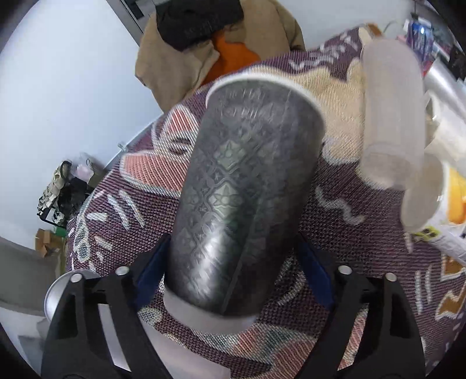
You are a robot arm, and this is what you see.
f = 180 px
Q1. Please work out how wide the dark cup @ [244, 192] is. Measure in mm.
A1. 62

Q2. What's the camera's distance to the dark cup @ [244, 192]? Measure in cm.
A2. 7.9

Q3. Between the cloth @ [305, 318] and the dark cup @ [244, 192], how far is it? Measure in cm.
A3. 11.0

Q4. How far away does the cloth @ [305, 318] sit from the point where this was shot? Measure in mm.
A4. 99

